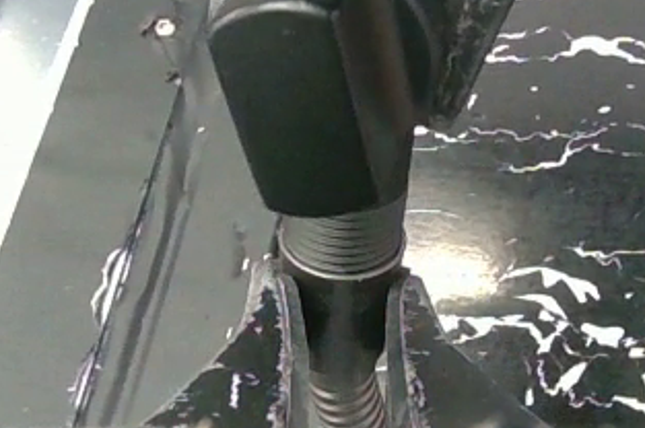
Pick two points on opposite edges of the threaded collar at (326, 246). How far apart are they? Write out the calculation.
Actual size ≈ 1.9 cm
Edges: (282, 254), (402, 235)
Size in pixels = √((402 − 282)² + (254 − 235)²) = 121 px
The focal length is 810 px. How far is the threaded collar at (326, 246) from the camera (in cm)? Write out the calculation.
Depth = focal length × actual size / size in pixels = 810 × 1.9 / 121 = 12.7 cm
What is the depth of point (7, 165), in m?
0.36
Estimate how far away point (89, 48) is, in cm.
38.2
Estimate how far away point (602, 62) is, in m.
0.34
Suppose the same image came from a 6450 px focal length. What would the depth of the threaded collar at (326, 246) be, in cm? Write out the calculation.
Depth = focal length × actual size / size in pixels = 6450 × 1.9 / 121 = 101.3 cm
